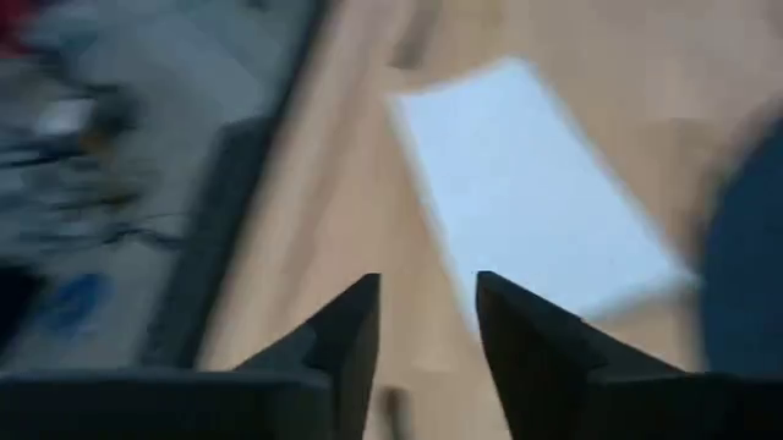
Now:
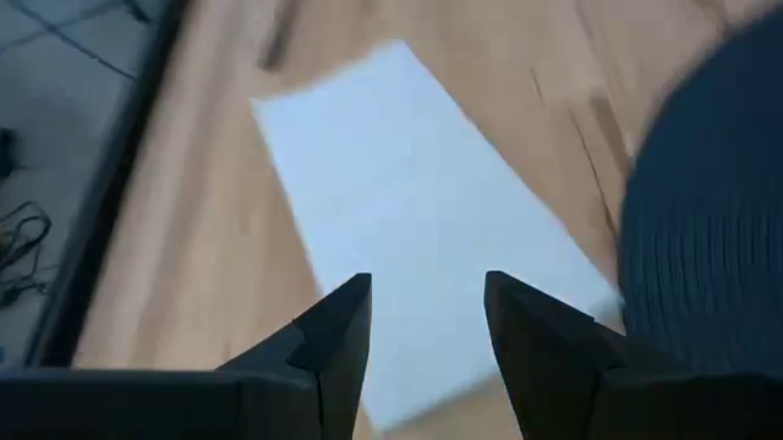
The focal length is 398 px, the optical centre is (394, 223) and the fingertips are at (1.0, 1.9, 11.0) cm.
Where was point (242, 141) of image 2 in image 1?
[378, 127]
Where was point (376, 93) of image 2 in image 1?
[496, 100]
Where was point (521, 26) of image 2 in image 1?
[632, 53]
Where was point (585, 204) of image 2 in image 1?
[674, 203]
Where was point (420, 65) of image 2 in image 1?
[535, 82]
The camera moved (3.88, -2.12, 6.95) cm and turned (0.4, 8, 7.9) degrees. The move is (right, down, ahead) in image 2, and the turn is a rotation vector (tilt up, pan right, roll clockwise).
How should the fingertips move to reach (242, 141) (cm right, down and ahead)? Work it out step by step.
In image 1: (378, 127)
Lens distortion: small
With the camera's turn undone = (378, 127) rotated by (-0.4, -8, -7.9) degrees = (309, 135)
Shift in x = 309 - 242 = 67 px
Pixels from centre = 309 - 394 = -85 px
Depth = (focal length * move right - pixels from centre * move ahead) / shift = (398 * 3.88 - (-85) * 6.95) / 67 = (1544.24 - (-590.75)) / 67 = 2134.99 / 67 = 31.9 cm
Right of the camera ≈ -12.2 cm
Down from the camera ≈ -6.7 cm
Offset = (right, down, depth) - fingertips = (-12.2, -6.7, 31.9) - (1.0, 1.9, 11.0) = (-13.2, -8.6, 20.9) cm
Between the fingers? no
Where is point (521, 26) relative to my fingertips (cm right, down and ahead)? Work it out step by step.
In image 1: (632, 53)
Lens distortion: small, but the point shifts too little to triangulate reliably
Depth by eye ≈ 26.7 cm
Right of the camera ≈ 8.6 cm
Down from the camera ≈ -13.4 cm
Offset = (right, down, depth) - fingertips = (8.6, -13.4, 26.7) - (1.0, 1.9, 11.0) = (7.6, -15.3, 15.7) cm
Between the fingers? no
